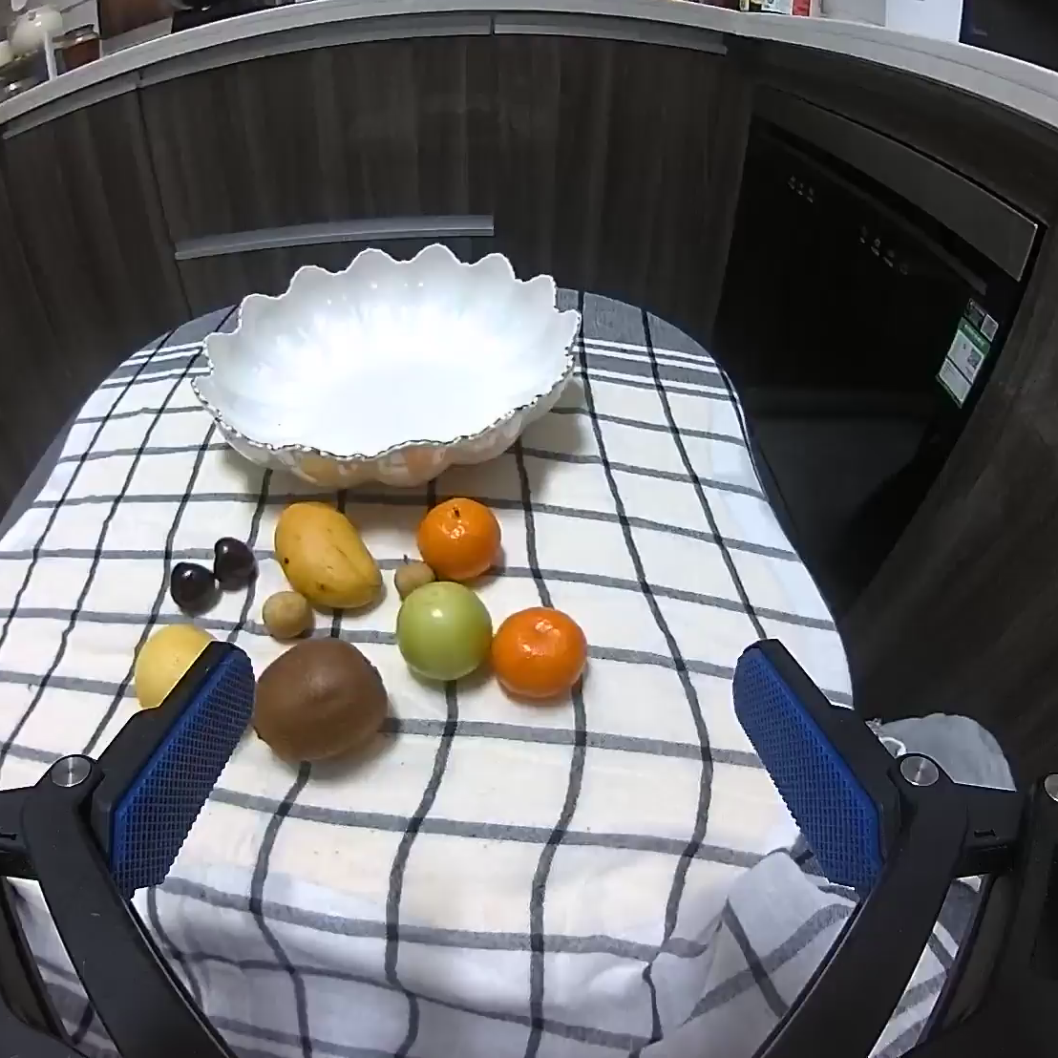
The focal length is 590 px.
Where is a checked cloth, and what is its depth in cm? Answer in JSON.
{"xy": [587, 875], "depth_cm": 21.0}
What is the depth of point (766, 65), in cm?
63.3
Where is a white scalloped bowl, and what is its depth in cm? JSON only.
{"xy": [386, 370], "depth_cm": 48.1}
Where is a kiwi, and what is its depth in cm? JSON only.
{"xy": [322, 702], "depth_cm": 22.8}
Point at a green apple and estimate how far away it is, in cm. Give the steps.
Pixel: (444, 620)
Edges: (444, 581), (444, 680)
Span in pixels = 680 - 581 = 99 px
Real span ≈ 4.8 cm
Distance = focal length * real span / span in pixels = 590 * 4.8 / 99 = 28.6 cm
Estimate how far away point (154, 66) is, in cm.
66.5
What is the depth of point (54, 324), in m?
0.987
